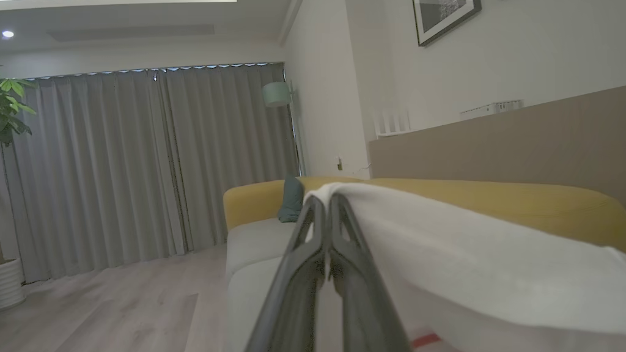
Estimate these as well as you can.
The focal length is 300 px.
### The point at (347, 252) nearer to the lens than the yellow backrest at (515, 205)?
yep

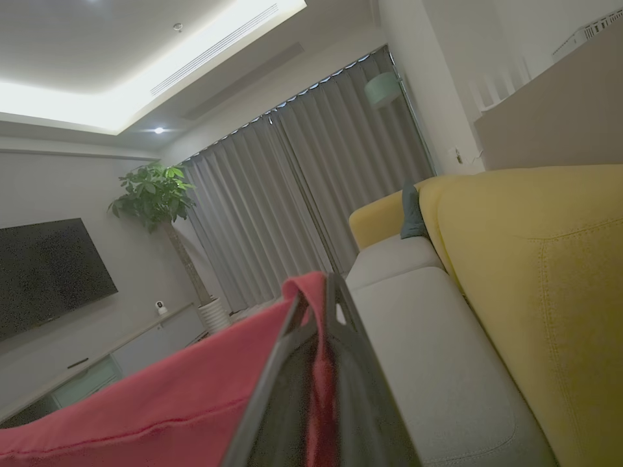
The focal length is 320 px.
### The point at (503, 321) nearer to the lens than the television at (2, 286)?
yep

